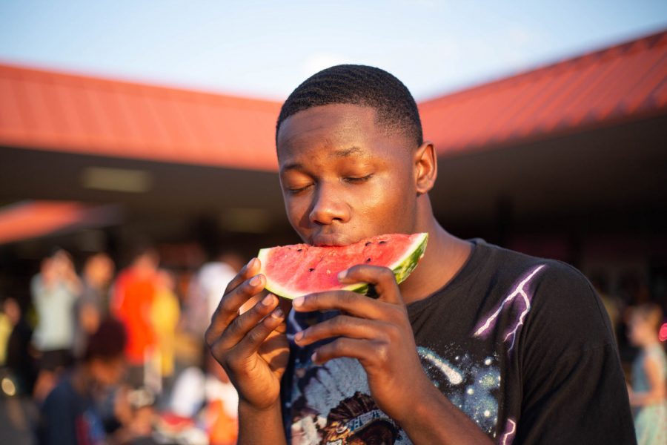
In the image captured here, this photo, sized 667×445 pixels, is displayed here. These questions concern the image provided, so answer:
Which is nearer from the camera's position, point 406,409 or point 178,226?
point 406,409

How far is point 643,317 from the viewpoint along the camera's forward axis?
7250mm

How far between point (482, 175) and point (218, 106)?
4.77 meters

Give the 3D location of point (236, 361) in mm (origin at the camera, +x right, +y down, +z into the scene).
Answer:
(-255, 366, 1667)

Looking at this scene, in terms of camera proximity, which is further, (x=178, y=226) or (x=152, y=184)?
(x=178, y=226)

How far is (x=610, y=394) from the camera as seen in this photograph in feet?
5.05

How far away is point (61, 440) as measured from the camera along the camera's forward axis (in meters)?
4.88

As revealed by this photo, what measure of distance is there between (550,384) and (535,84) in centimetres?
786

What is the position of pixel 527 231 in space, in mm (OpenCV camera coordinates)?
(5327, 255, 17406)

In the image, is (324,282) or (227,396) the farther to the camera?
(227,396)

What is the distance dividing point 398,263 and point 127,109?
343 inches

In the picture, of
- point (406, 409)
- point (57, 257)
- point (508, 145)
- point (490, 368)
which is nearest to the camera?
point (406, 409)

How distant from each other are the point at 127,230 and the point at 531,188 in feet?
46.6

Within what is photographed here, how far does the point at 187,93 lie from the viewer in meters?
10.2

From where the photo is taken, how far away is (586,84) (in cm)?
795

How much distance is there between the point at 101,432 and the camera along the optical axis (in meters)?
5.16

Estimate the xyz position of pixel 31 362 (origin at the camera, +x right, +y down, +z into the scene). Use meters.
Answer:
(-5.51, 2.55, 11.55)

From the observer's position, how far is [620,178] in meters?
11.6

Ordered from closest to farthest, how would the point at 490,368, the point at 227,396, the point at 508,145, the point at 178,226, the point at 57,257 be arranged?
the point at 490,368
the point at 227,396
the point at 508,145
the point at 57,257
the point at 178,226

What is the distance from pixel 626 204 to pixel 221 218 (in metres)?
10.6

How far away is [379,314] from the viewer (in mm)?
1369

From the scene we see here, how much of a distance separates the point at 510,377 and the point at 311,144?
839 millimetres

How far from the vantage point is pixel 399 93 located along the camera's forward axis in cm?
201
